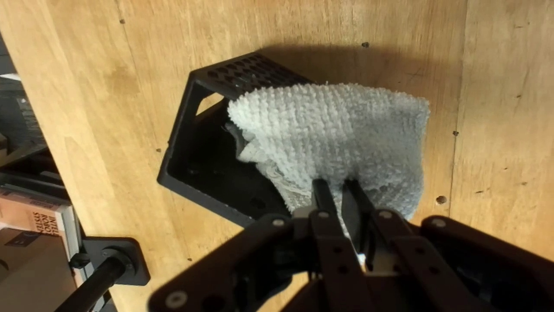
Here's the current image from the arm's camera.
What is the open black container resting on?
It is resting on a light wooden surface.
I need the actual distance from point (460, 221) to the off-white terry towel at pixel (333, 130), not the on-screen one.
9.2 inches.
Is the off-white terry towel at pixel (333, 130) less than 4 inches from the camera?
No.
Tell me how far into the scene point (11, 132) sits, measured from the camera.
61.2 inches.
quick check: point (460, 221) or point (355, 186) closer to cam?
Point (355, 186).
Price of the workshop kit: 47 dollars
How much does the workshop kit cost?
The workshop kit costs 47 dollars.
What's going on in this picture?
Seen from above, a dark mechanical gripper is at a light textured cloth that partly overlaps a black container on a wooden surface, with some clutter off to the left.
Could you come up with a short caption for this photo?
A black gripper reaches toward a pale cloth on a wooden table.
